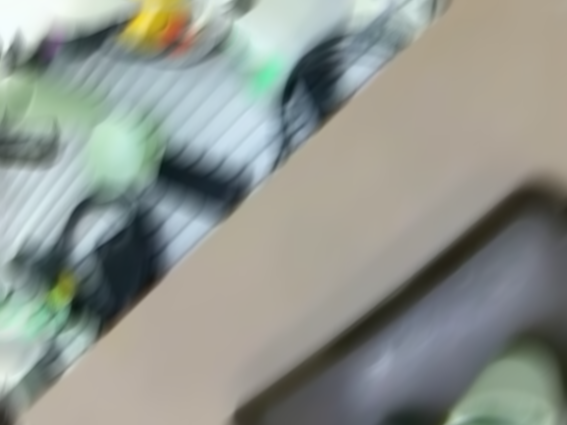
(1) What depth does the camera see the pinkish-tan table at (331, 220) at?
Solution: 0.49 meters
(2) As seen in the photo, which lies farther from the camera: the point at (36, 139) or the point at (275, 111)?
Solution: the point at (36, 139)
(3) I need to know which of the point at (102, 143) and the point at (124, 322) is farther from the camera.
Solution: the point at (102, 143)
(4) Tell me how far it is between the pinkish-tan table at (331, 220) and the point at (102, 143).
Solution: 0.43 meters
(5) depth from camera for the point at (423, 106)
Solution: 0.45 meters
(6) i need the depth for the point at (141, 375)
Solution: 0.61 meters
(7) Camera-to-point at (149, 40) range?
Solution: 0.72 meters
